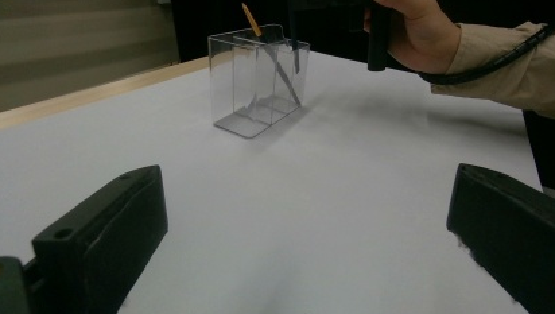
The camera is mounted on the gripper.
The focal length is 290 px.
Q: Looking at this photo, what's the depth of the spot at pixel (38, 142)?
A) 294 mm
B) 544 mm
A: A) 294 mm
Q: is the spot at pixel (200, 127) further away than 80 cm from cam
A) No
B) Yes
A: A) No
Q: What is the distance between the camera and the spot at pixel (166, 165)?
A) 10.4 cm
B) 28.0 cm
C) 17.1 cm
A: B) 28.0 cm
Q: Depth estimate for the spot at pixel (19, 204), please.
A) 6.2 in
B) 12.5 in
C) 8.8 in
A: C) 8.8 in
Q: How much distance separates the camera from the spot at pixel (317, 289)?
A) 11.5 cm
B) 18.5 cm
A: B) 18.5 cm
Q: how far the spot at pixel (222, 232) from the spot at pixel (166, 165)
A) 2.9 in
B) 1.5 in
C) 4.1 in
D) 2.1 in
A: C) 4.1 in
